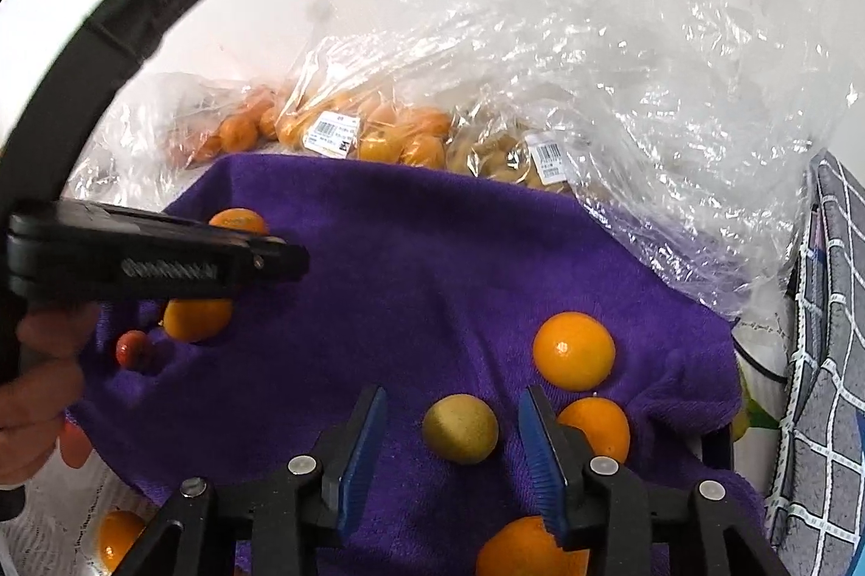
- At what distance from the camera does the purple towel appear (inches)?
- Looks like 7.7 inches.
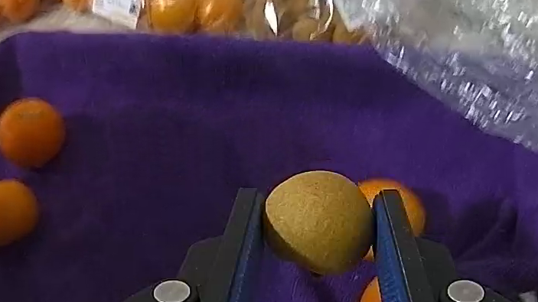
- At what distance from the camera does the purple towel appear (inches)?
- Looks like 9.9 inches.
